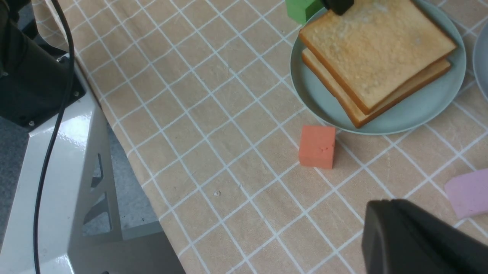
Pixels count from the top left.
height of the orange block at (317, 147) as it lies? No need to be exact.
3 cm
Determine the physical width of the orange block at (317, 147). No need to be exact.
3 cm
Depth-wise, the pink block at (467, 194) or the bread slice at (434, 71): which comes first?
the pink block
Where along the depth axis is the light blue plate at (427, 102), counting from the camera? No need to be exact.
38 cm
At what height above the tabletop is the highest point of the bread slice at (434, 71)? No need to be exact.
2 cm
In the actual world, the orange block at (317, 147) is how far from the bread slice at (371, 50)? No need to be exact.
12 cm
